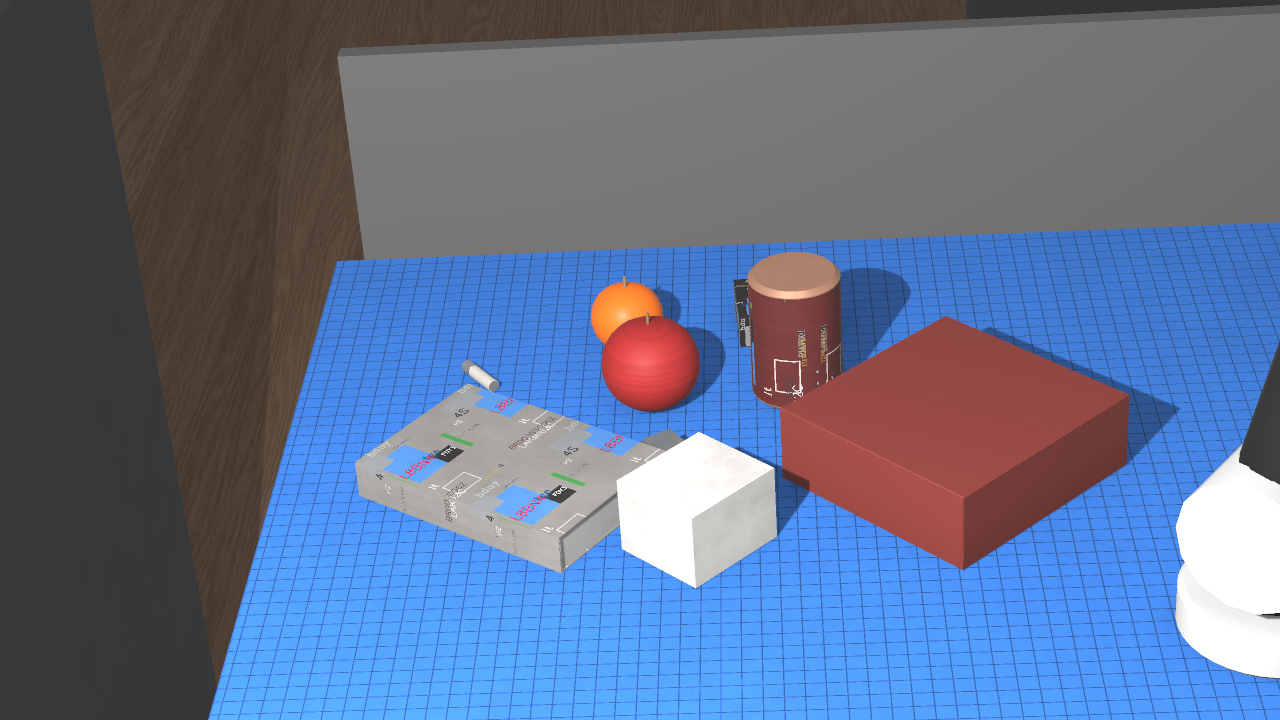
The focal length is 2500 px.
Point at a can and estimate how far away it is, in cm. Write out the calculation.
Location: (794, 325)
Edges: (750, 331), (841, 327)
Apparent size = sqrt((841 - 750)**2 + (331 - 327)**2) = 91 px
Actual size ~ 7.2 cm
Distance = focal length * actual size / apparent size = 2500 * 7.2 / 91 = 197.8 cm
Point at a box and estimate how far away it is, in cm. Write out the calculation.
Location: (954, 439)
Edges: (821, 385), (1077, 495)
Apparent size = sqrt((1077 - 821)**2 + (495 - 385)**2) = 279 px
Actual size ~ 21.0 cm
Distance = focal length * actual size / apparent size = 2500 * 21.0 / 279 = 188.2 cm
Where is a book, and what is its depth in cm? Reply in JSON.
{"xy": [505, 475], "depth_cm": 190.0}
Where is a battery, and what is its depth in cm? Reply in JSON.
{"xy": [480, 375], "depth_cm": 207.4}
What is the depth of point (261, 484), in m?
3.22
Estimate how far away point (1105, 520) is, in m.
1.85
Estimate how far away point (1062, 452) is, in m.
1.85
